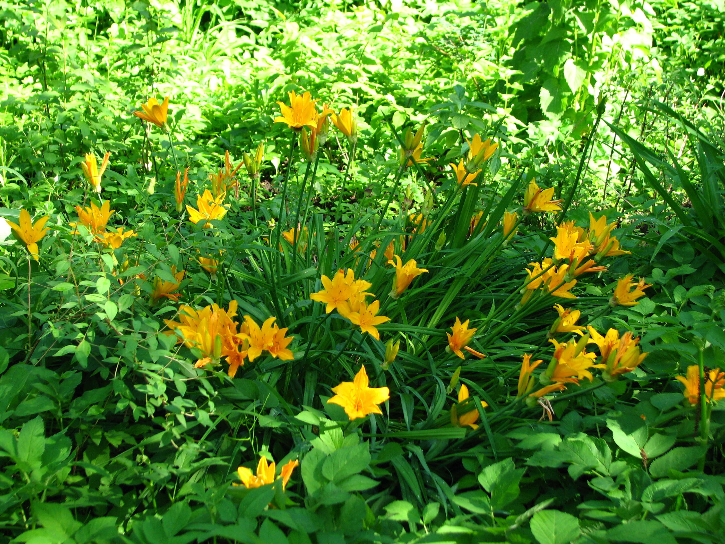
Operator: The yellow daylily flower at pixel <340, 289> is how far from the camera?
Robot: 1.14 metres
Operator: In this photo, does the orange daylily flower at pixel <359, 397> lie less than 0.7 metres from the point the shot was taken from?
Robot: no
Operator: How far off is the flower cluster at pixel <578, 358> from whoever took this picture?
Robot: 1.12 metres
